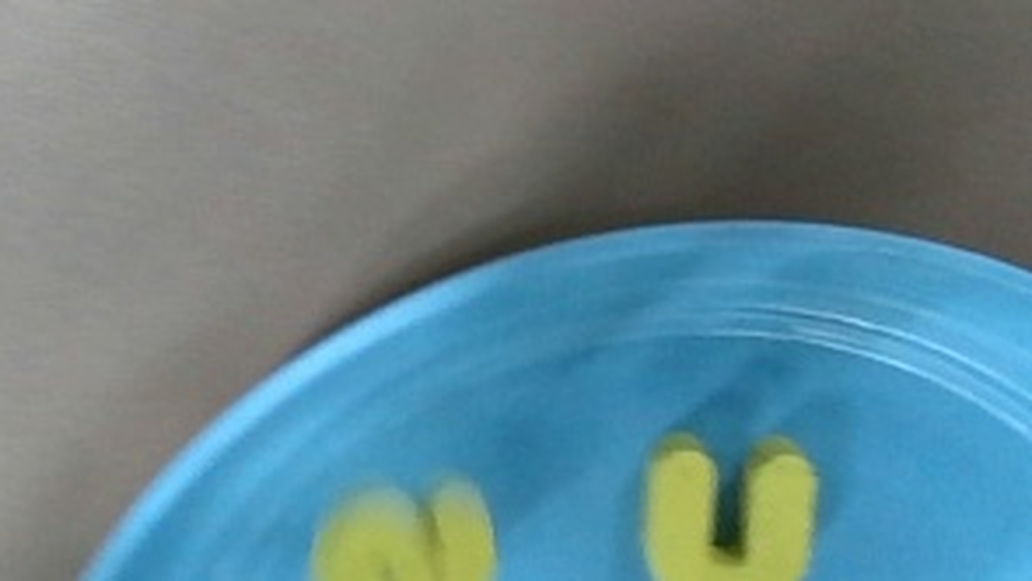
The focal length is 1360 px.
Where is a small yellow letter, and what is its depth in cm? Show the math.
Position in the image: (753, 575)
Edge pixels: (643, 522), (811, 528)
Apparent size = √((811 - 643)² + (528 - 522)²) = 168 px
Actual size ≈ 2.4 cm
Distance from the camera = focal length · actual size / apparent size = 1360 · 2.4 / 168 = 19.4 cm
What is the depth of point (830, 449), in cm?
19.4
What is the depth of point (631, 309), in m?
0.18
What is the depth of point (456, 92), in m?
0.19
